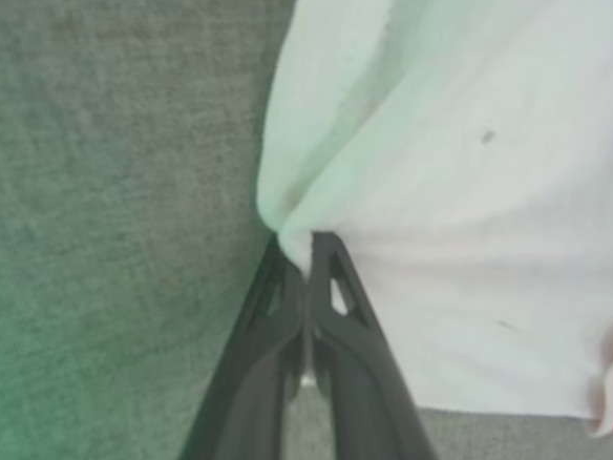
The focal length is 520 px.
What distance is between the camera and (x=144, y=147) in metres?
0.076

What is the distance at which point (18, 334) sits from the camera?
8.0 centimetres

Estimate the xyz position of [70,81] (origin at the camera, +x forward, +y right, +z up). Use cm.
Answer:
(6.8, -3.2, 2.0)

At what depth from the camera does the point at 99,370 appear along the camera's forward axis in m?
0.088

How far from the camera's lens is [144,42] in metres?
0.069

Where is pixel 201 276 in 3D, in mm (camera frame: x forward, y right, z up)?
(90, -18, -8)

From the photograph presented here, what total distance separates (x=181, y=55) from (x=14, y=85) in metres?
0.022

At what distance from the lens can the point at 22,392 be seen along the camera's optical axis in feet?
0.278

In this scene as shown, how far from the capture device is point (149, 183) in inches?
3.08

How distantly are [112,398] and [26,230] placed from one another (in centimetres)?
3.4

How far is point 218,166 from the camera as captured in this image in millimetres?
82

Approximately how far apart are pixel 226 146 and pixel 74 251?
0.027m

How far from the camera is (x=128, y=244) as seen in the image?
3.19 inches

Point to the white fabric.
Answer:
(484, 113)
